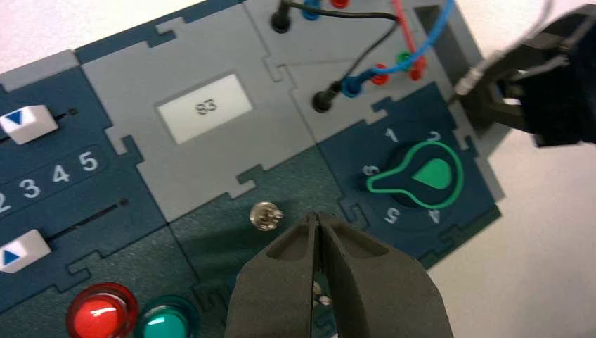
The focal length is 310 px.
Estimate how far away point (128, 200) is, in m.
0.167
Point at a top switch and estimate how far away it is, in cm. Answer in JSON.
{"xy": [266, 215], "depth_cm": 18.2}
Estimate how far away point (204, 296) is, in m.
0.172
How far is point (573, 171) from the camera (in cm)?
34.6
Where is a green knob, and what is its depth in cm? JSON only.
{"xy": [421, 174], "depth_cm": 18.3}
